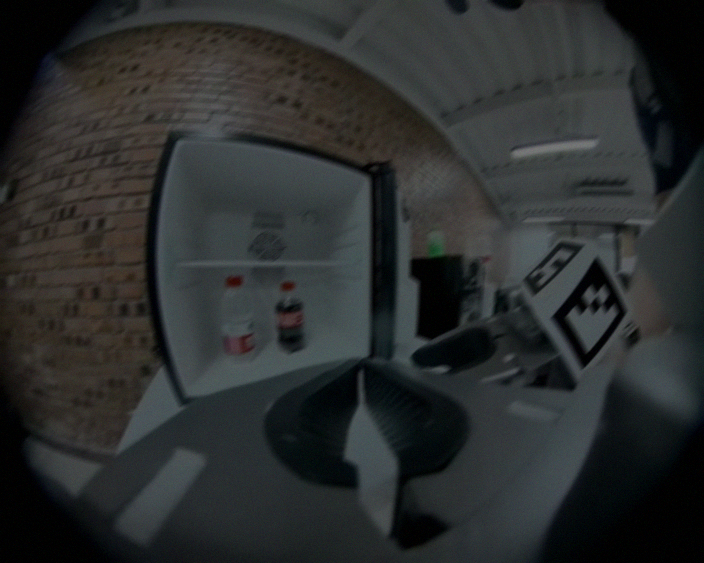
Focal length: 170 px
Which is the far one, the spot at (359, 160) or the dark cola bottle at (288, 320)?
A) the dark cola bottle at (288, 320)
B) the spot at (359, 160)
B
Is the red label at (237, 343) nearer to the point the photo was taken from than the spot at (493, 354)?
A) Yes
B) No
B
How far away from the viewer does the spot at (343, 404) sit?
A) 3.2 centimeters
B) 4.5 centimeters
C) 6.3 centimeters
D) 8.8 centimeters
D
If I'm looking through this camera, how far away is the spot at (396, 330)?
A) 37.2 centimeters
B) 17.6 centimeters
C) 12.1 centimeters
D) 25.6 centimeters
A
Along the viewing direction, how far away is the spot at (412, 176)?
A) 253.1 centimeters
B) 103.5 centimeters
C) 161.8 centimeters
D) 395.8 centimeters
B
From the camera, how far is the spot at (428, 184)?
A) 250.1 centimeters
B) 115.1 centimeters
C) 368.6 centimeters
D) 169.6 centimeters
B
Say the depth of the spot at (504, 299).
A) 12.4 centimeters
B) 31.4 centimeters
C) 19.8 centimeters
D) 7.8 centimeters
A
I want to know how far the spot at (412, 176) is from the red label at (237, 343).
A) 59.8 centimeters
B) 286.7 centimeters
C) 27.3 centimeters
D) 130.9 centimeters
D
